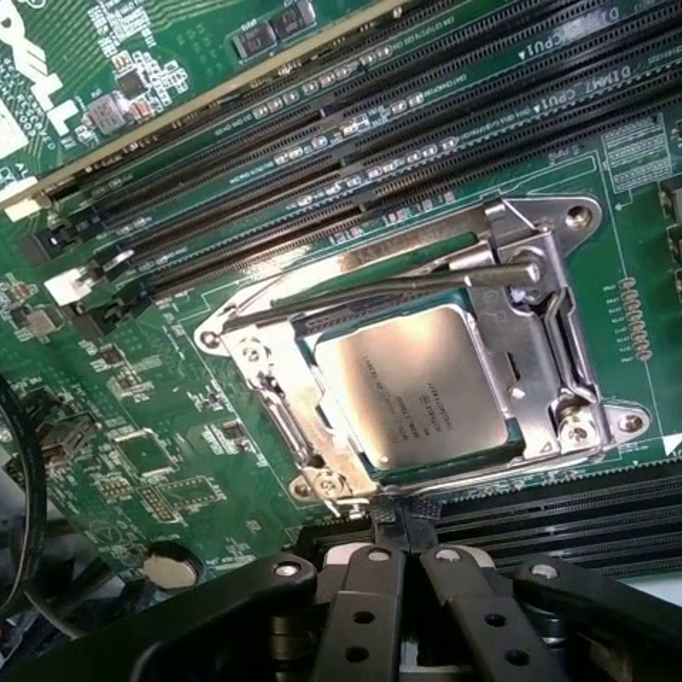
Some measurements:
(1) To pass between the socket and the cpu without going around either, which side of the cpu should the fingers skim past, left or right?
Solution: right
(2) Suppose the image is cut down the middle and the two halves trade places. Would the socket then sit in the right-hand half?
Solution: no
